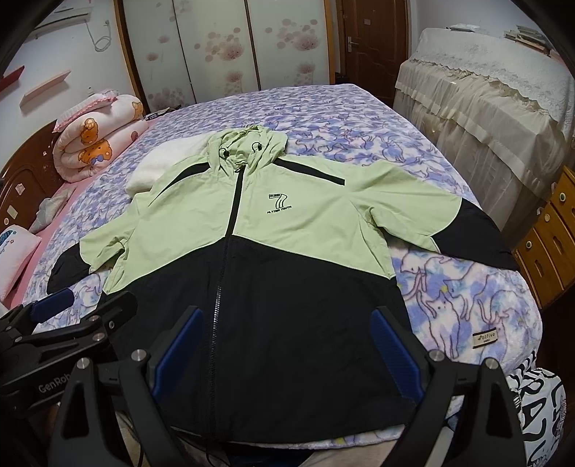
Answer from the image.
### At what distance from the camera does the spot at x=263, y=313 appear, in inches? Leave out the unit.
11.7

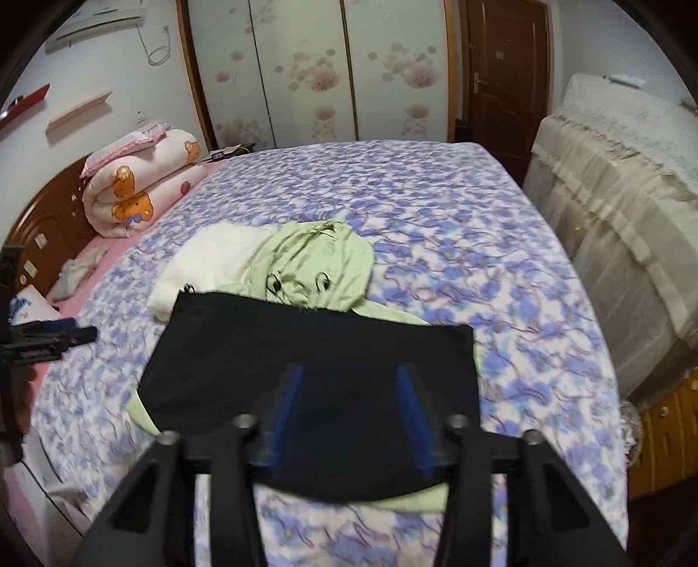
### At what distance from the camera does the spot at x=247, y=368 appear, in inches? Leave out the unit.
15.8

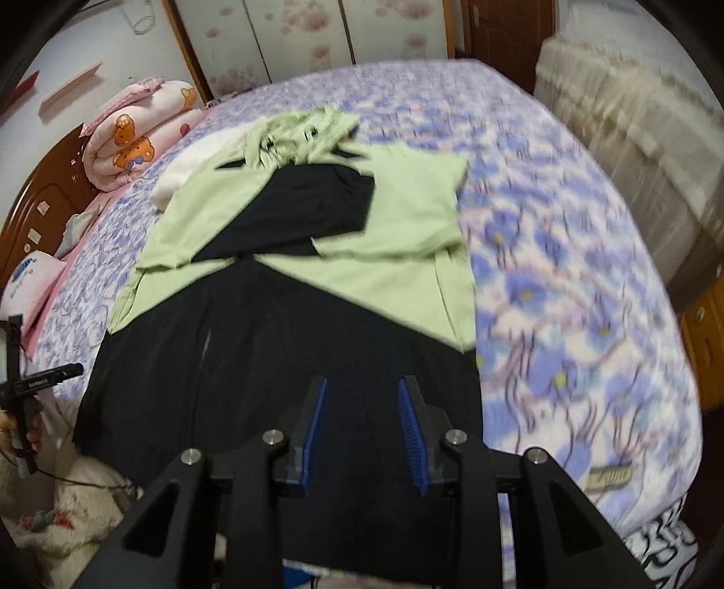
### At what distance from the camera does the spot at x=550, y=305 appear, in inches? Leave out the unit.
9.2

